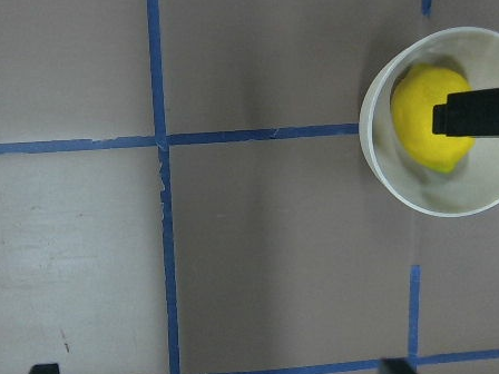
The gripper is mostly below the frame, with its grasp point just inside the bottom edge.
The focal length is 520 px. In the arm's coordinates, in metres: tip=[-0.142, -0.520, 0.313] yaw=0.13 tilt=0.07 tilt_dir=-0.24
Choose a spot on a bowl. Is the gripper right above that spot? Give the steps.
Bowl: pixel (490, 59)
Where the gripper would land: (168, 201)
Error right in the image: about 0.264 m
Error up in the image: about 0.118 m
Image right, in the arm's axes = (cos(yaw), sin(yaw)) = (cos(0.13), sin(0.13)) = (0.992, 0.130)
Image up, in the arm's axes = (-sin(yaw), cos(yaw)) = (-0.130, 0.992)
Move = error right * image right + error up * image up = 0.264 * (0.992, 0.130) + 0.118 * (-0.130, 0.992) = (0.247, 0.151) m
New position = tip + move = (-0.142, -0.520) + (0.247, 0.151) = (0.105, -0.369) m
Length of the move = sqrt(0.247^2 + 0.151^2) = 0.289 m
Lined up (within 0.02 m)? 0.289 >= 0.02, so no
